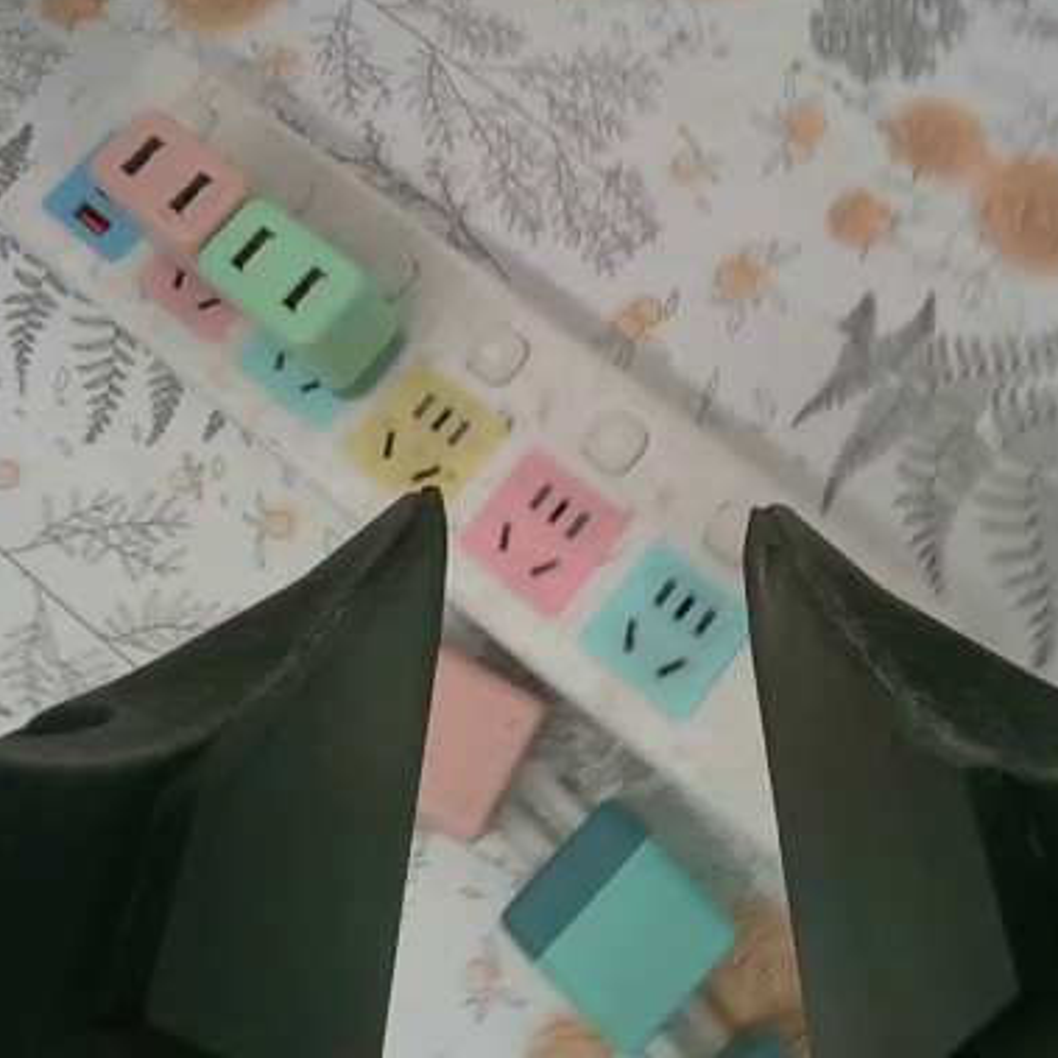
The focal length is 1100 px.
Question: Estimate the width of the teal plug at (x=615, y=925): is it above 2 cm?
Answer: Yes

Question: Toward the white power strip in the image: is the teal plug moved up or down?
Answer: Up

